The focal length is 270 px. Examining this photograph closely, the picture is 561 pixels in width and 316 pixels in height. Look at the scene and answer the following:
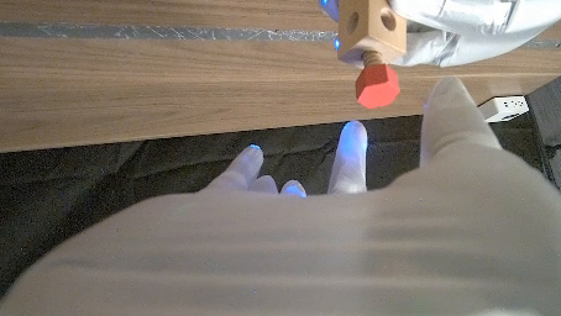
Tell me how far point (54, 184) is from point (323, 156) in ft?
1.54

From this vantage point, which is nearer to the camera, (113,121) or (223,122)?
(113,121)

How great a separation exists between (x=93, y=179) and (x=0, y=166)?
4.52 inches

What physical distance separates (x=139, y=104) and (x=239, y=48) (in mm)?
175

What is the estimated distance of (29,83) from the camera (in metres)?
0.36

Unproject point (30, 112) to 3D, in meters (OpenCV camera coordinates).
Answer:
(-0.315, -0.052, 0.409)

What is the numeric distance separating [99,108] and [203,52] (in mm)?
177

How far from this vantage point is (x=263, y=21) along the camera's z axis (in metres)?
0.33

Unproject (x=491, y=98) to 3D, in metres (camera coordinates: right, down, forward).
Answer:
(0.589, -0.156, 0.695)

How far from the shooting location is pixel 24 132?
0.45 metres

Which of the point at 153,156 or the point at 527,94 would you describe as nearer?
the point at 153,156

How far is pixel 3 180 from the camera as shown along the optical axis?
1.582 feet

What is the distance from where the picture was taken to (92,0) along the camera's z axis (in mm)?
277

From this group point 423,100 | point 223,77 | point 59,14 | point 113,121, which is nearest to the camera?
point 59,14

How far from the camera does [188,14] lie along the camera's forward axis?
305mm

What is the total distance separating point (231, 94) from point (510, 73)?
2.068 feet

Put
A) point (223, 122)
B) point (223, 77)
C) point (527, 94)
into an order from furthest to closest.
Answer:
point (527, 94) > point (223, 122) > point (223, 77)

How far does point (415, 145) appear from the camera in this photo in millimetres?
689

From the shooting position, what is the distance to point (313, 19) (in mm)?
336

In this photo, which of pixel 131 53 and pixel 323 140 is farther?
pixel 323 140

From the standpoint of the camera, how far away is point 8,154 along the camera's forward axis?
1.610 feet

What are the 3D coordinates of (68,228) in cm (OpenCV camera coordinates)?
(-32.8, 10.5, 48.5)

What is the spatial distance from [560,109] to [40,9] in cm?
225.7
